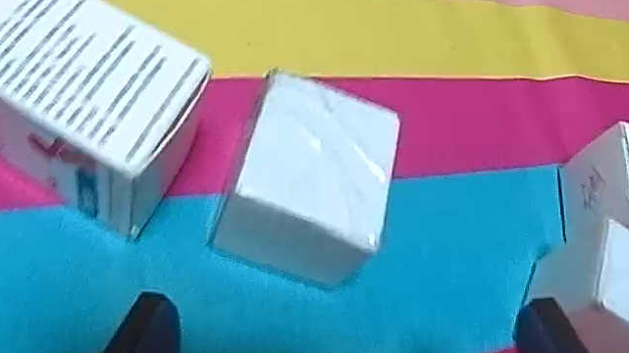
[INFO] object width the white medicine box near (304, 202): 39 millimetres
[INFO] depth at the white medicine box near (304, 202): 147 millimetres
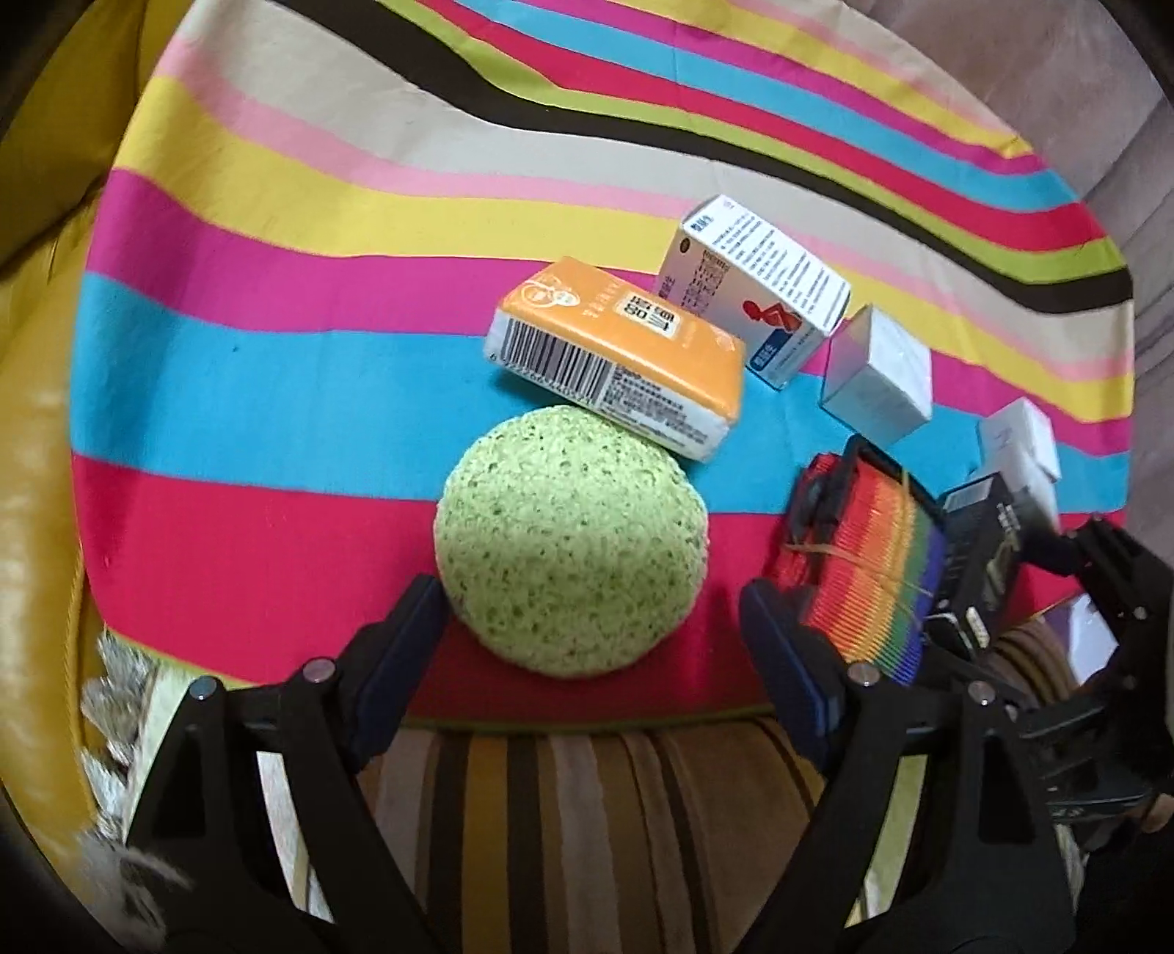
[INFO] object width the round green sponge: 76 millimetres
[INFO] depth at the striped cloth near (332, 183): 157 millimetres
